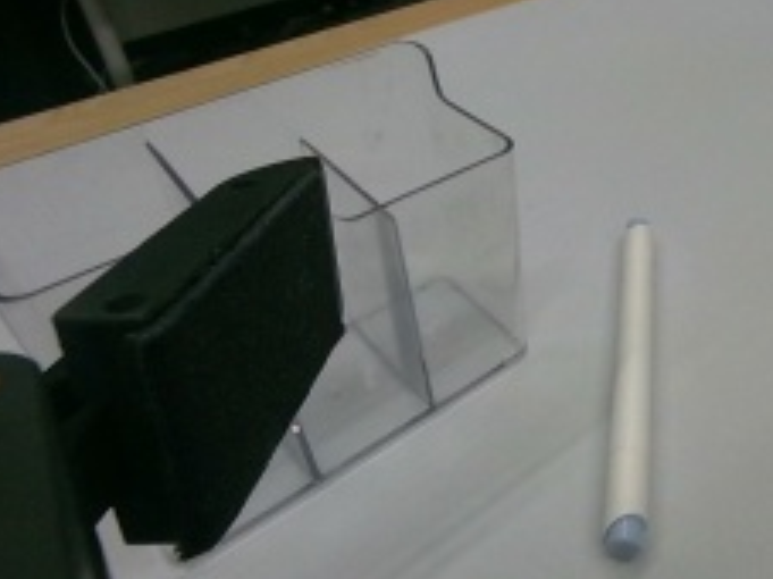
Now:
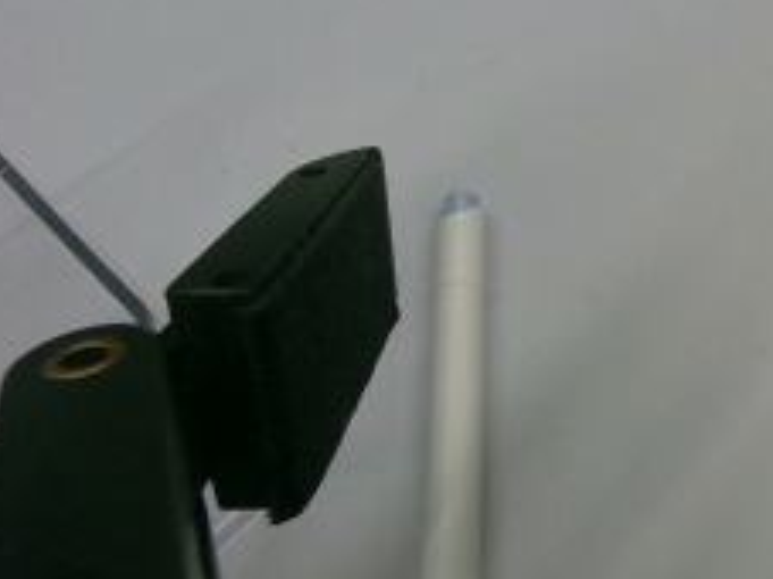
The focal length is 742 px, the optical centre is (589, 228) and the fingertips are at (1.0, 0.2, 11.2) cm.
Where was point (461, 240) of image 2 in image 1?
[638, 247]
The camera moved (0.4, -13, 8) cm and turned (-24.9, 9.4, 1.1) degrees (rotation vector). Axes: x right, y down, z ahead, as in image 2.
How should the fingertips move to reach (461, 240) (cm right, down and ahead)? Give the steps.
Same point in image 1: (638, 247)
Lens distortion: small
With the camera's turn undone = (638, 247) rotated by (24.9, -9.4, -1.1) degrees = (510, -95)
Shift in y = -95 - 240 = -335 px
Pixels from centre = -95 - 228 = -323 px
Depth = (focal length * move down - pixels from centre * move ahead) / shift = (742 * (-13) - (-323) * 8) / (-335) = (-9646 - (-2584)) / (-335) = -7062 / (-335) = 21.1 cm
Right of the camera = (x - centre x) * depth / focal length = (461 - 589) * 21.1 / 742 = -3.6 cm
Down from the camera = (y - centre y) * depth / focal length = (240 - 228) * 21.1 / 742 = 0.3 cm
Offset = (right, down, depth) - fingertips = (-3.6, 0.3, 21.1) - (1.0, 0.2, 11.2) = (-4.6, 0.1, 9.9) cm
Would closing now pinch that exact spot? no
